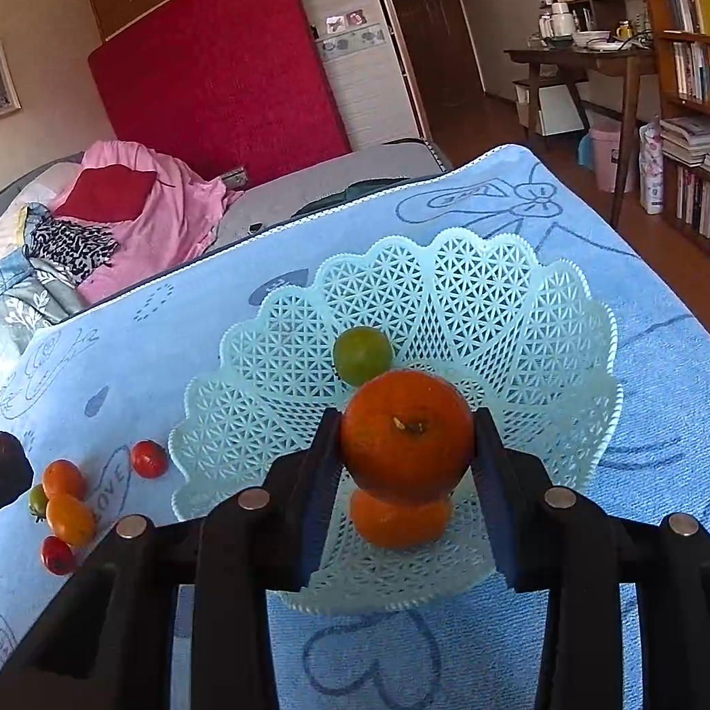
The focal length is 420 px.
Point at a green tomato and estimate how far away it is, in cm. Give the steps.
Position in the image: (360, 350)
Endpoints: (335, 368), (388, 338)
Size in pixels = √((388 - 335)² + (368 - 338)²) = 61 px
Physical size ≈ 3.4 cm
Distance = focal length · physical size / size in pixels = 420 · 3.4 / 61 = 23.4 cm
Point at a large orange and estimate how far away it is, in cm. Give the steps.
Position in the image: (406, 427)
Endpoints: (340, 436), (473, 436)
Size in pixels = 473 - 340 = 133 px
Physical size ≈ 3.5 cm
Distance = focal length · physical size / size in pixels = 420 · 3.5 / 133 = 11.1 cm
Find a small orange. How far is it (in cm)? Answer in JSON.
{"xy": [387, 525], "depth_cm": 14.7}
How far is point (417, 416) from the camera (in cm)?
10.3
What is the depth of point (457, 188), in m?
0.43
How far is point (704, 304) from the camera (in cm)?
113.6
